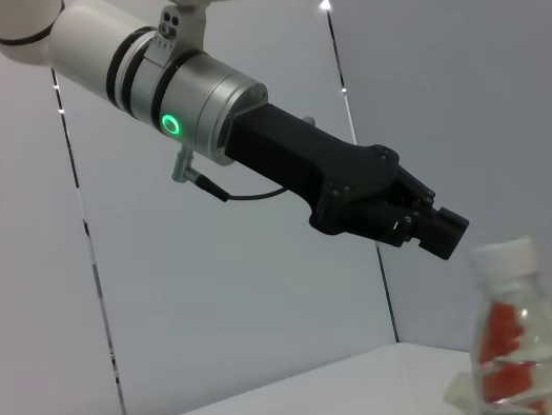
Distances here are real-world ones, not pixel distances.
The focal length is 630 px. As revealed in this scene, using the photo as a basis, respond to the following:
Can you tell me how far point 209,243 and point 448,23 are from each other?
1.370 ft

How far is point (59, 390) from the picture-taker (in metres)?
0.800

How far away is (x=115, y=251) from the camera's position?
83.8cm

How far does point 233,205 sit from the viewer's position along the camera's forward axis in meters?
0.897

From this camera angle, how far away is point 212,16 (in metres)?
0.910

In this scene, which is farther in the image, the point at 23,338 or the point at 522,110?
the point at 23,338

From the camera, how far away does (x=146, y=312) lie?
0.845 m

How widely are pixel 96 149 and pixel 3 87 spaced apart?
13.1 centimetres

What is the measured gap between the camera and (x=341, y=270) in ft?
3.106

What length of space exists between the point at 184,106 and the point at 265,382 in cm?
58.0

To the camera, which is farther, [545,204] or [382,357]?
[382,357]

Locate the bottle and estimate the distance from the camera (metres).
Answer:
(531,368), 0.285 metres

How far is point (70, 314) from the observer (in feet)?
2.664

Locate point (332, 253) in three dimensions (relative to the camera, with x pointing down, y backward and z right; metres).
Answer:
(0.068, -0.944, 0.085)

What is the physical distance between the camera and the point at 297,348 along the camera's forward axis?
35.90 inches

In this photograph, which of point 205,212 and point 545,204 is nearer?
point 545,204

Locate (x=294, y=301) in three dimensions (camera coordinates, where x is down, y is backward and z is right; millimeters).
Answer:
(136, -917, 27)

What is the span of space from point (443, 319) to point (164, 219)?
0.402m
